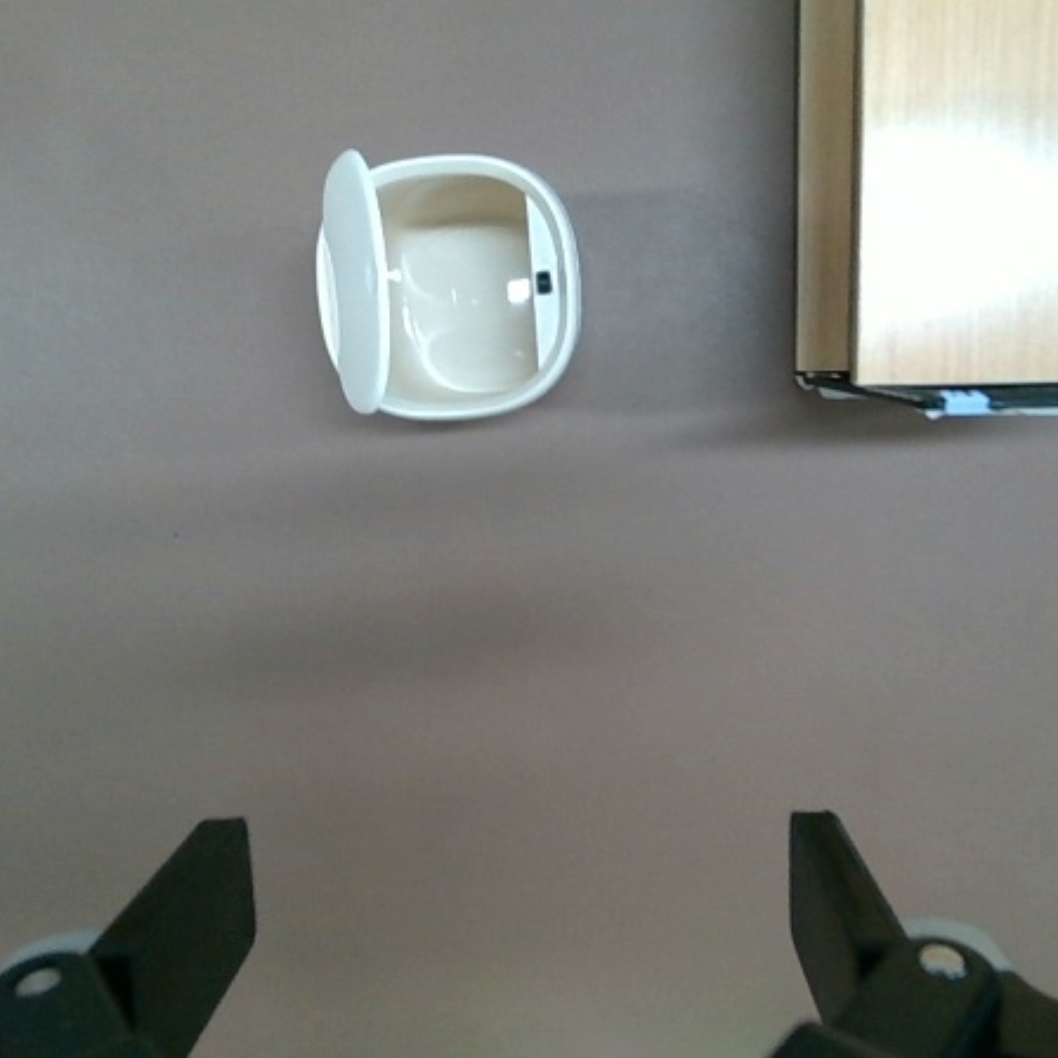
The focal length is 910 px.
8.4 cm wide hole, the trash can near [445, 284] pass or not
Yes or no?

No.

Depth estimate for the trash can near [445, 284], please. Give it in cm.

58.3 cm.

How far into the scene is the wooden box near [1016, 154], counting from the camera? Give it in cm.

41.1 cm.

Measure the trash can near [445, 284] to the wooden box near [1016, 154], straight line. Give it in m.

0.335 m.

